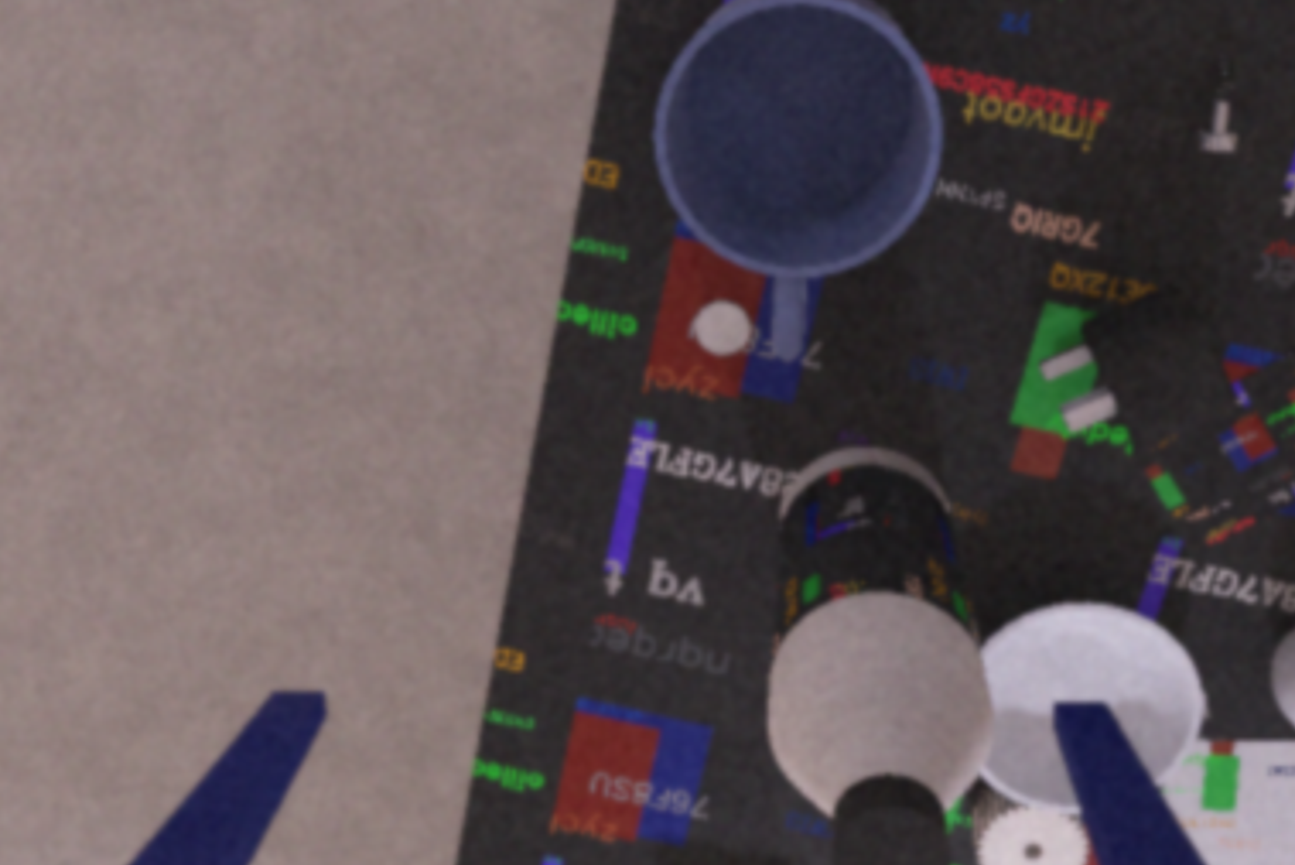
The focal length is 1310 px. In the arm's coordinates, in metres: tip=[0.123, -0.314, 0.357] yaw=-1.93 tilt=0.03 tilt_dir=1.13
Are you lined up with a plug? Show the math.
Plug: at (1149, 367)
Going straight down, the gripper lands at: (767, 195)
Offset right in the picture ~ 0.128 m
Offset up in the picture ~ -0.048 m
Picture right, in the arm's axes = (cos(yaw), sin(yaw)) = (cos(-1.93), sin(-1.93)) = (-0.352, -0.936)
Picture up, in the arm's axes = (-sin(yaw), cos(yaw)) = (0.936, -0.352)
Move = offset right * picture right + offset up * picture up = 0.128 * (-0.352, -0.936) + (-0.048) * (0.936, -0.352) = (-0.090, -0.103) m
Target = tip + move = (0.123, -0.314) + (-0.090, -0.103) = (0.033, -0.417) m
Distance to move = sqrt((-0.090)**2 + (-0.103)**2) = 0.137 m
Lined up (within 0.02 m)? 0.137 >= 0.02, so no
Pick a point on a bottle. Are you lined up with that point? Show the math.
Bottle: at (876, 668)
Going straight down, the gripper lands at: (767, 195)
Offset right in the picture ~ 0.036 m
Offset up in the picture ~ -0.104 m
Picture right, in the arm's axes = (cos(yaw), sin(yaw)) = (cos(-1.93), sin(-1.93)) = (-0.352, -0.936)
Picture up, in the arm's axes = (-sin(yaw), cos(yaw)) = (0.936, -0.352)
Move = offset right * picture right + offset up * picture up = 0.036 * (-0.352, -0.936) + (-0.104) * (0.936, -0.352) = (-0.110, 0.003) m
Target = tip + move = (0.123, -0.314) + (-0.110, 0.003) = (0.013, -0.311) m
Distance to move = sqrt((-0.110)**2 + 0.003**2) = 0.110 m
Lined up (within 0.02 m)? 0.110 >= 0.02, so no
